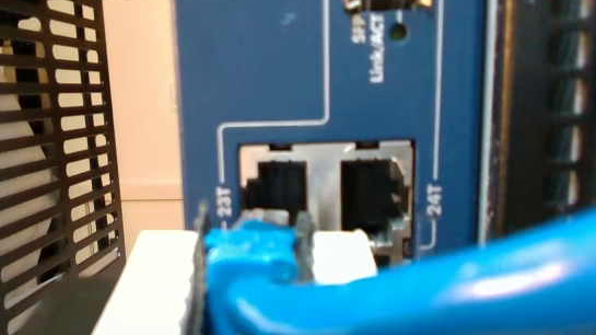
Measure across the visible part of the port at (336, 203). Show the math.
True size: about 2.5 cm
Endpoints: (244, 203), (411, 203)
Size in pixels = 411 - 244 = 167 px
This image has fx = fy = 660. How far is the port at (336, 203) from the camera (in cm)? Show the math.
Depth = focal length * true size / size in pixels = 660 * 2.5 / 167 = 9.9 cm
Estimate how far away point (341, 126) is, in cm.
9.8
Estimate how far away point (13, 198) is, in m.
0.358
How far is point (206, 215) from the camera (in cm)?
10.2
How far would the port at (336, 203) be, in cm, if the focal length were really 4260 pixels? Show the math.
Depth = focal length * true size / size in pixels = 4260 * 2.5 / 167 = 63.8 cm
